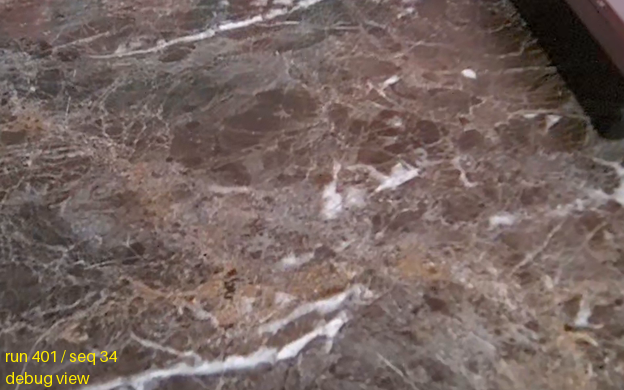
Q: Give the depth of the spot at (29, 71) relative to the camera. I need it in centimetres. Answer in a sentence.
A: The distance from the camera to the spot at (29, 71) is 26.5 cm.
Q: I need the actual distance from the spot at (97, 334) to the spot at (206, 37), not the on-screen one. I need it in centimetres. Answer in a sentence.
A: Taking depth into account, the spot at (97, 334) and the spot at (206, 37) are 16.2 cm apart.
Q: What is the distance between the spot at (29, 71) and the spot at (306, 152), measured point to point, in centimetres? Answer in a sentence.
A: The vector from the spot at (29, 71) to the spot at (306, 152) has a length of 15.1 cm.
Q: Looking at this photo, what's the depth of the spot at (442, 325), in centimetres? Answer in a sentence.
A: From the lens, the spot at (442, 325) is about 18.5 cm away.
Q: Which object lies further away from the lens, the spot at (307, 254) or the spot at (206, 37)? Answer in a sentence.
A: Of the two, the spot at (307, 254) and the spot at (206, 37), the farther is the spot at (206, 37).
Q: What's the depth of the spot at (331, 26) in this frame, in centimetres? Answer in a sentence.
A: The spot at (331, 26) appears at a camera distance of 29.0 cm.
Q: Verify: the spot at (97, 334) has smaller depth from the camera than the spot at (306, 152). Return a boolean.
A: true
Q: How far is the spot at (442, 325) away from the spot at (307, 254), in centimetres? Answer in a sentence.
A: The actual distance between the spot at (442, 325) and the spot at (307, 254) is close to 5.1 cm.
